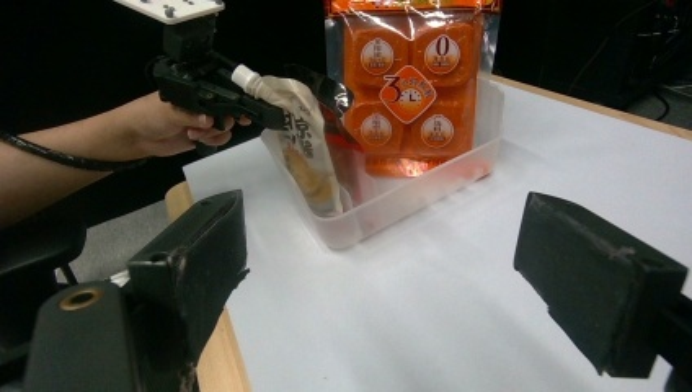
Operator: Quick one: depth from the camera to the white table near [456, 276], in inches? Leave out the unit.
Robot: 11.9
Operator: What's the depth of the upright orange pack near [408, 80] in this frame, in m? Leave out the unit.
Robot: 0.379
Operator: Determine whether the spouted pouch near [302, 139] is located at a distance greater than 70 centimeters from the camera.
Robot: No
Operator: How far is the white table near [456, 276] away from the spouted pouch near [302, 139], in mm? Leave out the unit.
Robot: 178
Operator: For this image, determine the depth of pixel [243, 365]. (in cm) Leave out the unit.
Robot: 27.8
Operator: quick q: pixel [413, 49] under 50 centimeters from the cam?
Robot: Yes
